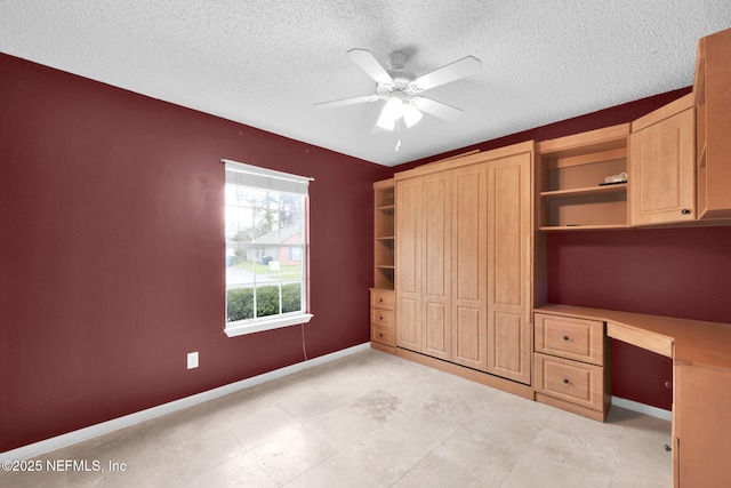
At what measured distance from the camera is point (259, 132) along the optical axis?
3158 mm

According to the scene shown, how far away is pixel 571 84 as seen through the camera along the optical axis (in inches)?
90.3

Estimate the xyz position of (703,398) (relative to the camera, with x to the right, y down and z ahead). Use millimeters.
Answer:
(1572, 718, 1377)

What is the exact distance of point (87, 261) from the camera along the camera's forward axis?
2.20 meters

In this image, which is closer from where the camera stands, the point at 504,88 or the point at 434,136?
the point at 504,88

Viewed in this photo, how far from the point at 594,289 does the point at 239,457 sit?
3.28 m

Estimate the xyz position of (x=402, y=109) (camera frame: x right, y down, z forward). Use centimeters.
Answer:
(26, -95, 209)

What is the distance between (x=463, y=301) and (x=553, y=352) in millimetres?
923

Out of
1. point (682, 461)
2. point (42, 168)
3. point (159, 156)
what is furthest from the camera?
point (159, 156)

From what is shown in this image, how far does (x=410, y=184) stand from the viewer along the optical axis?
3.79 m

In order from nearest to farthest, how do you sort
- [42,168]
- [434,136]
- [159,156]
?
1. [42,168]
2. [159,156]
3. [434,136]

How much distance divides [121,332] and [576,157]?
433 cm

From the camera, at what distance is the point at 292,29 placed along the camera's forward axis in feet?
5.57

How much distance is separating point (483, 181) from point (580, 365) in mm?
1873

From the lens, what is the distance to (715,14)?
157 centimetres

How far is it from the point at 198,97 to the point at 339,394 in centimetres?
294

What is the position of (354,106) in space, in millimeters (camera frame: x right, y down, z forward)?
(-96, -1215, 2621)

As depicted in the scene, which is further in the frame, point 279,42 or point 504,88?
point 504,88

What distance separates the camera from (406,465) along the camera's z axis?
190 centimetres

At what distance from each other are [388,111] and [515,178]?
1534mm

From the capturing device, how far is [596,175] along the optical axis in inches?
110

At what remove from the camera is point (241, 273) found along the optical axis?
306 centimetres
